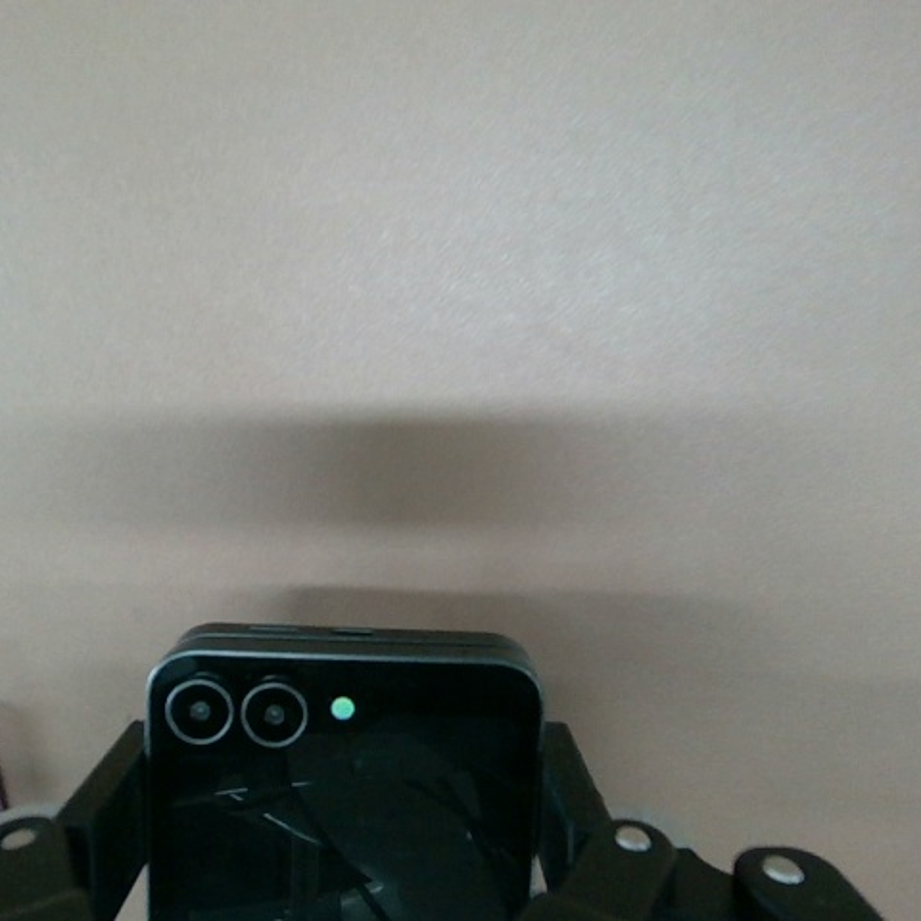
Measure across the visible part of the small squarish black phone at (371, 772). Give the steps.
True span ~ 7.0 cm
Edge pixels: (148, 772), (538, 772)
Span in the image = 538 - 148 = 390 px
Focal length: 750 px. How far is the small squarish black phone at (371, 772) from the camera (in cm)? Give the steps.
Distance from the camera = focal length * true span / span in the image = 750 * 7.0 / 390 = 13.5 cm
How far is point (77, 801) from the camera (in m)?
0.12
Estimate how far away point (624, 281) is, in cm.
18.0
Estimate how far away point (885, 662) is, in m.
0.19
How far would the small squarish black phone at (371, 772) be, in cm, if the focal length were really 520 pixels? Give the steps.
Distance from the camera = focal length * true span / span in the image = 520 * 7.0 / 390 = 9.3 cm
